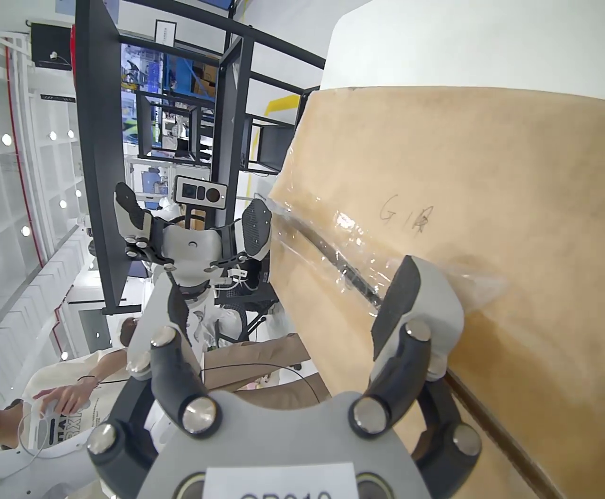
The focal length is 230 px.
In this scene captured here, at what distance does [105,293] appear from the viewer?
23.37 inches

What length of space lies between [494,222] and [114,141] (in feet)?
2.63

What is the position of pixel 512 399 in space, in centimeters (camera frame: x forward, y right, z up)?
(9.4, 9.7, -6.6)

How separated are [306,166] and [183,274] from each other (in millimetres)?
174

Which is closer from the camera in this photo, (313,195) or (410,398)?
(410,398)

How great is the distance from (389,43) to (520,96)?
376 mm

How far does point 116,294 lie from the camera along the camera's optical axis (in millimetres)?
622

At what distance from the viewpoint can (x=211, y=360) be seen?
2.941 ft

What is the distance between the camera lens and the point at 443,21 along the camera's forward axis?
26.7cm

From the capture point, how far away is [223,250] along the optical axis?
0.25 metres

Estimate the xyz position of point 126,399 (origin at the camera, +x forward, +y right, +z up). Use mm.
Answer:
(69, -53, -47)

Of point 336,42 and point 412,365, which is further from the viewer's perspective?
point 336,42

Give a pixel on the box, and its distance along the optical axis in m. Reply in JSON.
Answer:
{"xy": [473, 180], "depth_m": 0.109}

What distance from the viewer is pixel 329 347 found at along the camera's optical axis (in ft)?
0.69

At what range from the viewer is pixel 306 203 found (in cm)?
23.7

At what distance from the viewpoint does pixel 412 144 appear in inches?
5.43

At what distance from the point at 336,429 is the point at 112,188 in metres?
0.73

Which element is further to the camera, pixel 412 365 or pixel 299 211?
pixel 299 211
